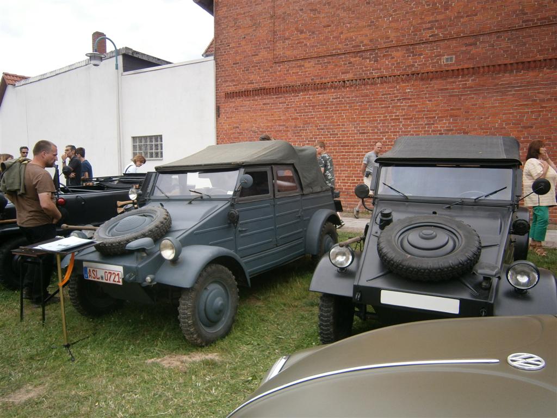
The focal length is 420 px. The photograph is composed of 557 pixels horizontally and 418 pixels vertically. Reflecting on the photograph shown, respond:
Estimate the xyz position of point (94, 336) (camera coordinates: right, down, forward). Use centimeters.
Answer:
(-183, 127, 418)

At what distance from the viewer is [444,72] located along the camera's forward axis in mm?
9648

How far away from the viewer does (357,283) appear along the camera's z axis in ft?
11.0

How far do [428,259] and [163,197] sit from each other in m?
3.24

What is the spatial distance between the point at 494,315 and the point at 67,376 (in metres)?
3.33

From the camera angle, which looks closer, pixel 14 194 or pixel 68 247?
pixel 68 247

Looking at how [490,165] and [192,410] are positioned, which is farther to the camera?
[490,165]

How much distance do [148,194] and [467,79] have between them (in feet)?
25.4

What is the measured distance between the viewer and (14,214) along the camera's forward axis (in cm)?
571

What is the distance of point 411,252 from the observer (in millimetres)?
3232

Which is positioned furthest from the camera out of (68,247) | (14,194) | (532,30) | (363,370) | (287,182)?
(532,30)

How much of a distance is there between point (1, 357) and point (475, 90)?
9.78m

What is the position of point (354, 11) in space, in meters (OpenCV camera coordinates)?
(1.90, -4.90, 10.43)

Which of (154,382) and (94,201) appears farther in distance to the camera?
(94,201)

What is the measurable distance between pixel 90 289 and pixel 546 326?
429 cm

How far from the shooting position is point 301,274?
6.20 metres

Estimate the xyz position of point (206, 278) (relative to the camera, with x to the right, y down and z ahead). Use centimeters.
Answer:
(-68, 65, 394)

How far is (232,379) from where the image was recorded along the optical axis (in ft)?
11.0

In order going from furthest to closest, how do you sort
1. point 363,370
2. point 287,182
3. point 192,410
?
point 287,182 → point 192,410 → point 363,370

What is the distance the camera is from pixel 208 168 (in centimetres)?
501

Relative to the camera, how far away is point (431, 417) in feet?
4.06

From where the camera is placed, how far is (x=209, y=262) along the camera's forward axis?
13.0 feet

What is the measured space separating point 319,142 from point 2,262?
6.15 meters
